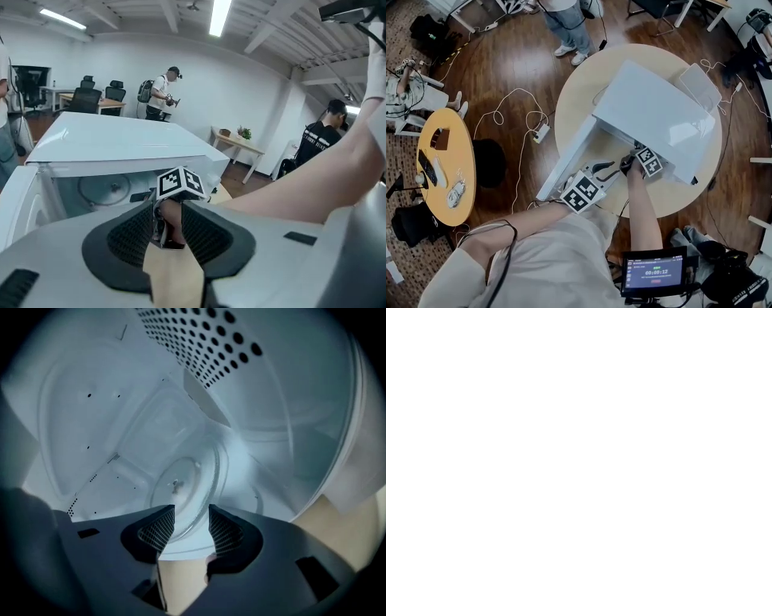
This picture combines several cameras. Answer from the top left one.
Prompt: Is point (91, 174) or is the plate seen at (106, 188) the farther one from the camera?
[A] the plate seen at (106, 188)
[B] point (91, 174)
Response: [A] the plate seen at (106, 188)

Prompt: Looking at this photo, what's the depth of point (124, 67)?
[A] 3.5 metres
[B] 2.3 metres
Response: [B] 2.3 metres

Prompt: Depth to point (68, 97), please.
[A] 1.3 metres
[B] 2.9 metres
Response: [A] 1.3 metres

Prompt: distance from camera to point (252, 121)?
[A] 5.0 metres
[B] 2.9 metres
Response: [B] 2.9 metres

